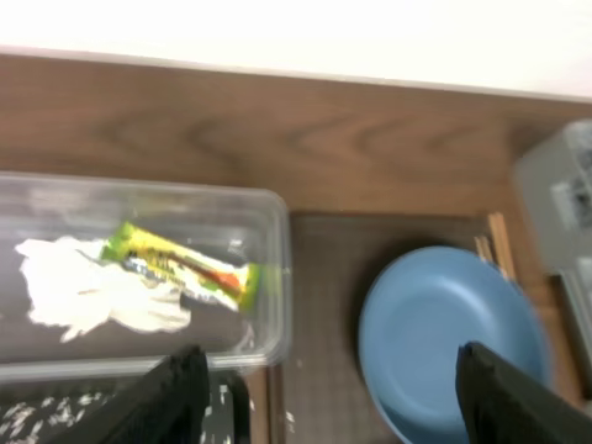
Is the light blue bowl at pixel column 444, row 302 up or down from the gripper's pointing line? down
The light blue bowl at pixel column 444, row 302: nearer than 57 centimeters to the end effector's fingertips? yes
